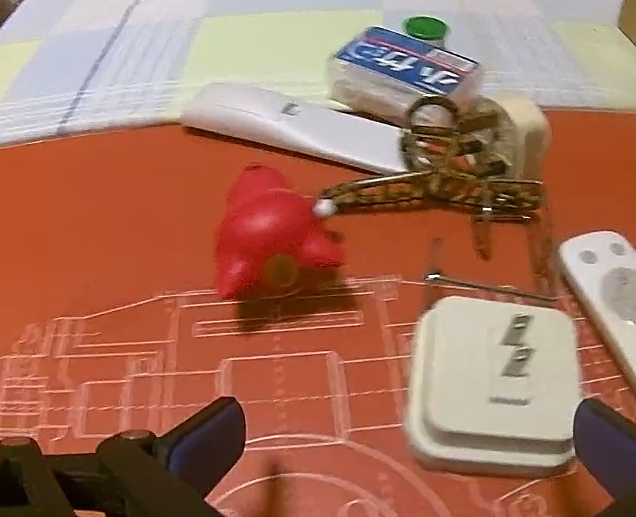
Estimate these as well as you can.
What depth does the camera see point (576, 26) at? Around 41.2 cm
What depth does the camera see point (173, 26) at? Around 40.9 cm
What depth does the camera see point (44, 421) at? Around 20.2 cm
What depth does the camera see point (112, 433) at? Around 19.9 cm
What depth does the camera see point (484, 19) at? Around 41.0 cm
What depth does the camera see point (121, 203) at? Around 28.3 cm
